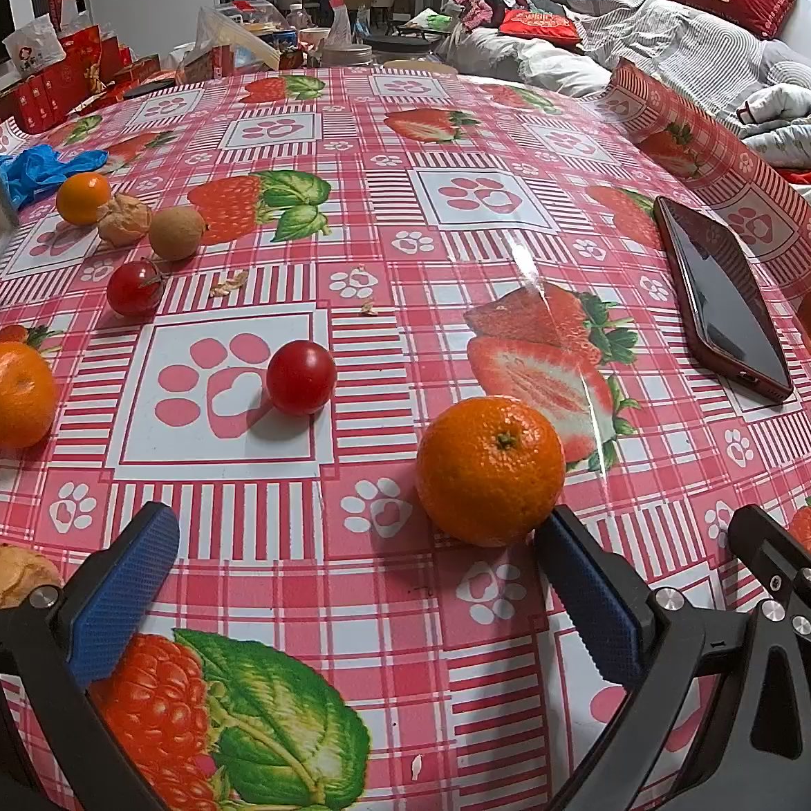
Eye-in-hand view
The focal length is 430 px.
Q: Judging by the image, how wide do you think the cherry tomato near (302, 369) is? Round it.
A: around 2 cm
Q: Compare the depth of the small brown round fruit near (175, 231) and the mandarin near (490, 466); which is closer to the camera?
A: the mandarin
